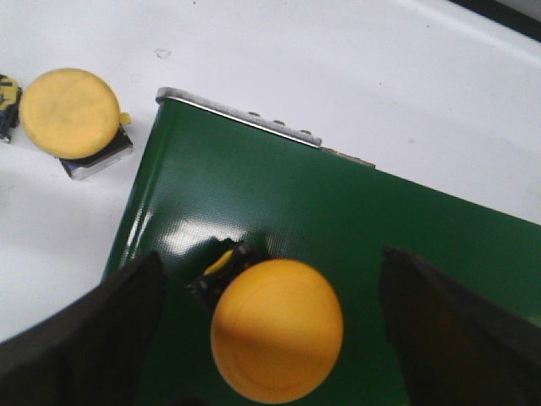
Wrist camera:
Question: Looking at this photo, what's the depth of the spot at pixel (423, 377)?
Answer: 9.5 cm.

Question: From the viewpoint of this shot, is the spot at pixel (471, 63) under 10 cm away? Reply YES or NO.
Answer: NO.

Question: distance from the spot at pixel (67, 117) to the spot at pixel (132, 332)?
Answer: 10.9 cm.

